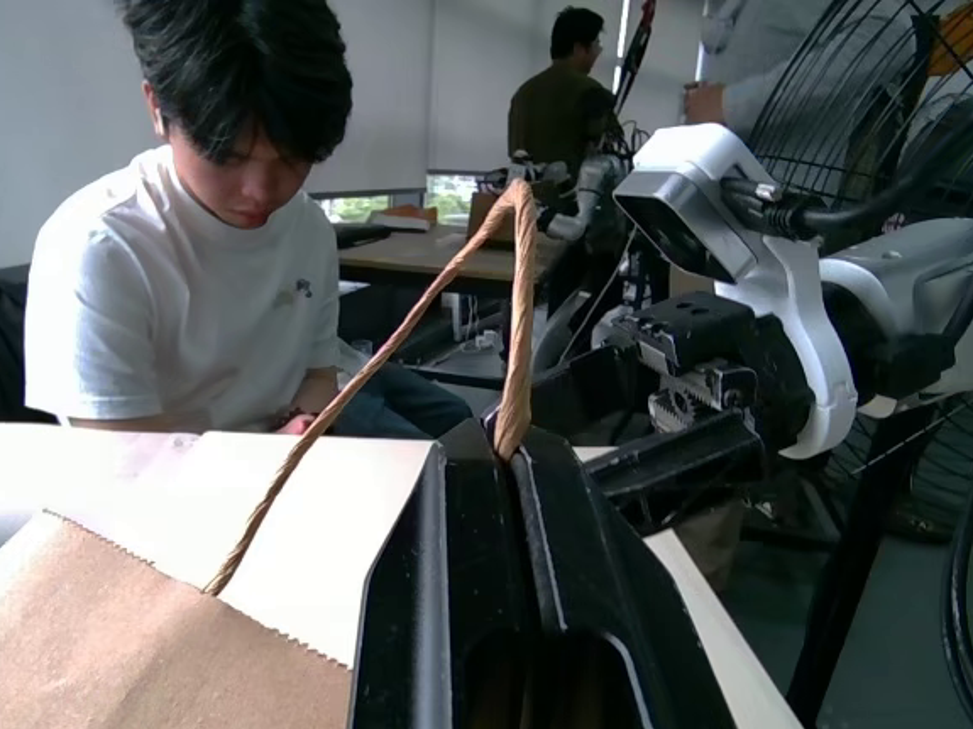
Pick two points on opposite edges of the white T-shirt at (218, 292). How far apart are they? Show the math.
Physical size ≈ 39.3 cm
Endpoints: (31, 274), (336, 304)
Apparent size = √((336 − 31)² + (304 − 274)²) = 306 px
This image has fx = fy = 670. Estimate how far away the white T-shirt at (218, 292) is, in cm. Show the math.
Depth = focal length × physical size / apparent size = 670 × 39.3 / 306 = 86.0 cm
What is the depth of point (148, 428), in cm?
78.3
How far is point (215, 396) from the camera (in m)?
0.880
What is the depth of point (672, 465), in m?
0.182
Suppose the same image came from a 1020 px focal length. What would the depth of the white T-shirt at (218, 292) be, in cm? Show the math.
Depth = focal length × physical size / apparent size = 1020 × 39.3 / 306 = 131.0 cm
